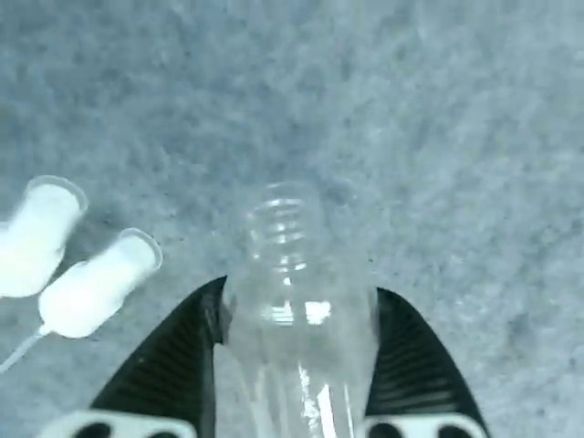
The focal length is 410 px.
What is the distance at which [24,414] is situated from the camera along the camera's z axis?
0.20 metres

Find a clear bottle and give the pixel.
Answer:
(290, 275)

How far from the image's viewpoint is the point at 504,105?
0.12 m

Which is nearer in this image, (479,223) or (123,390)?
(123,390)

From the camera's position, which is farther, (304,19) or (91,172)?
(91,172)

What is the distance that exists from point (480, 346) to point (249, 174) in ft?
0.37

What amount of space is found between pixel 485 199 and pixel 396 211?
0.03 metres

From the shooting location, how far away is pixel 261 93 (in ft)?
0.40

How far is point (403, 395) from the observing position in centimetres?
8.4

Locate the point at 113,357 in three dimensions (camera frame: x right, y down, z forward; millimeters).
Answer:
(-81, 59, 177)

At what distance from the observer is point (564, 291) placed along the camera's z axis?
149mm

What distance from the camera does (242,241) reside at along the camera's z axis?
147mm

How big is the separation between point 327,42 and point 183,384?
9.5cm

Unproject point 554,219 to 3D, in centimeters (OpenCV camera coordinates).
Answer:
(8.3, 0.0, 13.6)

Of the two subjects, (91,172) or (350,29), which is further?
(91,172)

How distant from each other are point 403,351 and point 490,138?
7.1cm

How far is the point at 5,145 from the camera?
0.444 ft

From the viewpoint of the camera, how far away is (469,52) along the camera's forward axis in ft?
0.38
